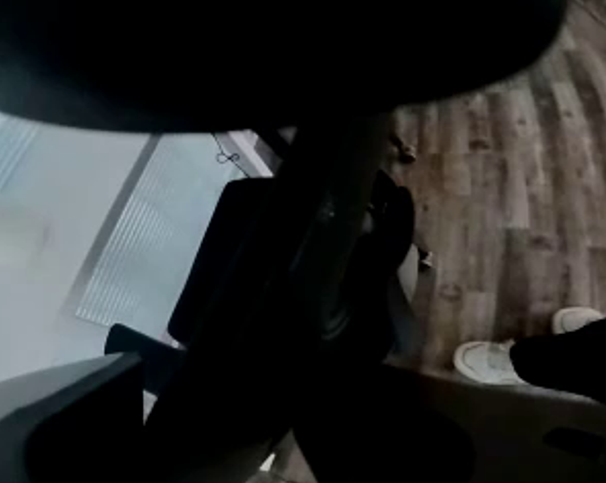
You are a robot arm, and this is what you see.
> How distant is pixel (279, 457) from pixel (498, 109), in millimeters? Tell me briefly.
Roughly 1530 mm.
> In the actual world, pixel (471, 287) is how far from pixel (15, 150), in millimeters? Tell me briefly.
~1408 mm
> Depth estimate for pixel (498, 109), please. Report lengths in millimeters. Tell me briefly.
Estimated at 1170 mm.
